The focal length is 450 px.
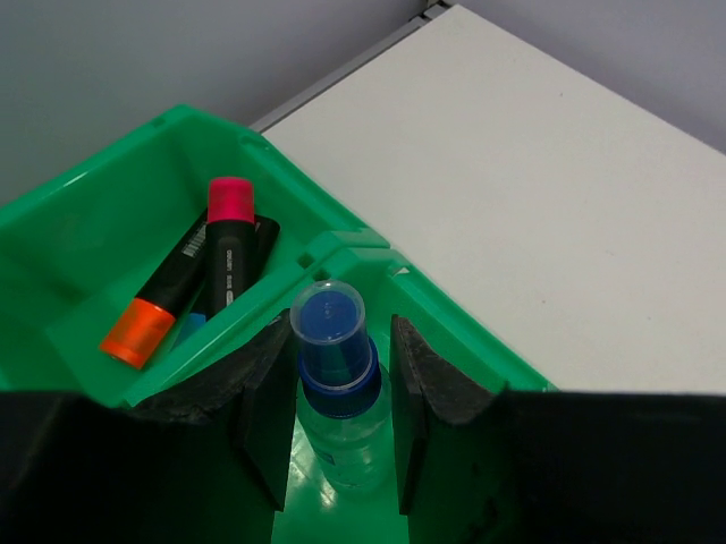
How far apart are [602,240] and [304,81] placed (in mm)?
279

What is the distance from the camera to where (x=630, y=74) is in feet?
1.19

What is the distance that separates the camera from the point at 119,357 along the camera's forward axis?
0.749 feet

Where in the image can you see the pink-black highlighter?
[225,249]

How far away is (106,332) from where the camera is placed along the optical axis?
0.819 ft

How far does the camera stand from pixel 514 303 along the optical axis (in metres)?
0.27

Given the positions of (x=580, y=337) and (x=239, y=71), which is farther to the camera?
(x=239, y=71)

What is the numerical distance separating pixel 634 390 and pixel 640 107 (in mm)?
252

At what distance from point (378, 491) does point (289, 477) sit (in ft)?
0.14

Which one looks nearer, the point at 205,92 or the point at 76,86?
the point at 76,86

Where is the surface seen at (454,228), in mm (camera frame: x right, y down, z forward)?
(61, -32, 298)

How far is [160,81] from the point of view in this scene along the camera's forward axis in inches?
11.55

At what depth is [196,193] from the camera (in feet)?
0.88

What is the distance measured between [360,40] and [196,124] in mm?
246

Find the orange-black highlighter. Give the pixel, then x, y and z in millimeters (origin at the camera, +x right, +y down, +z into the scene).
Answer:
[153,315], at (-113, 21, 240)

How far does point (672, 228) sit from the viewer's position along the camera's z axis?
12.00 inches

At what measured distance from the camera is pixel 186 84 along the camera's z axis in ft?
1.02

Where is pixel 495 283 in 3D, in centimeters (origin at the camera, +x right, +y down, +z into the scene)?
(8.3, 0.5, 28.0)

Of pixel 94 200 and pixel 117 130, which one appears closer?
pixel 94 200

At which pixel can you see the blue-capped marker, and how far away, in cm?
(338,380), 11.9 cm
